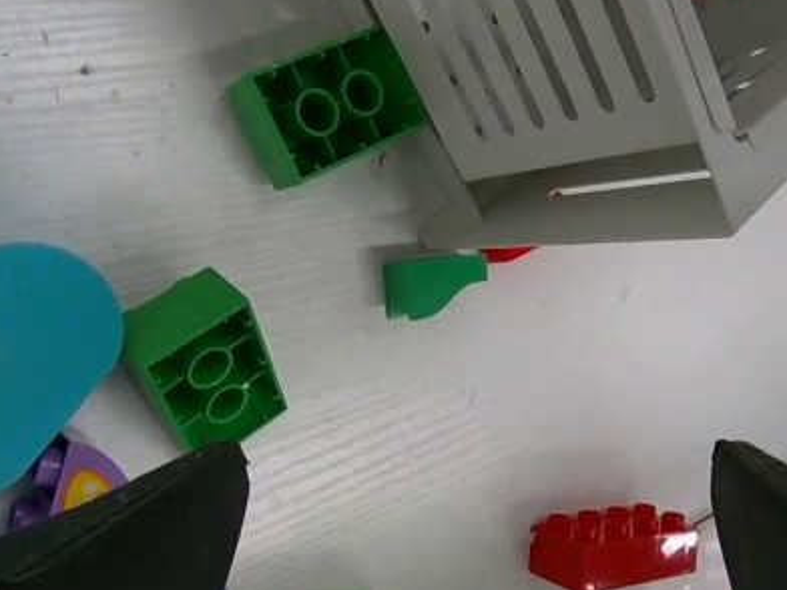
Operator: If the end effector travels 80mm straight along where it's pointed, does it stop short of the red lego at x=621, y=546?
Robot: No
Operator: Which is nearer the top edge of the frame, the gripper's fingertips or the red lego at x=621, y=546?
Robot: The gripper's fingertips
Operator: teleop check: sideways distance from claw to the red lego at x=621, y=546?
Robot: Right: 51mm
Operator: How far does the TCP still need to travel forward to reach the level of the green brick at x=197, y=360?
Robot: 49mm
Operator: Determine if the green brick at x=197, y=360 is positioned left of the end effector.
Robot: Yes
